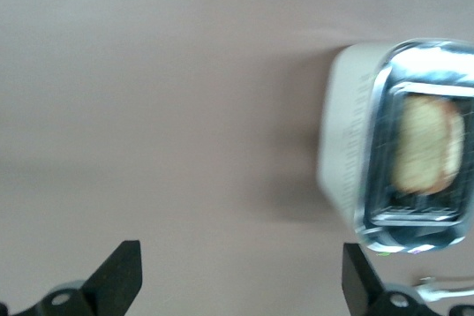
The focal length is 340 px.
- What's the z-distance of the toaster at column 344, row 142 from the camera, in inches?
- 17 in
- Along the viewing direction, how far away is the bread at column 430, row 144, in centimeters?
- 38 cm
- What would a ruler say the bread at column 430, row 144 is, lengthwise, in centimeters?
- 11 cm
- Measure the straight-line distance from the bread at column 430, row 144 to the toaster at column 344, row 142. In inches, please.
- 4 in
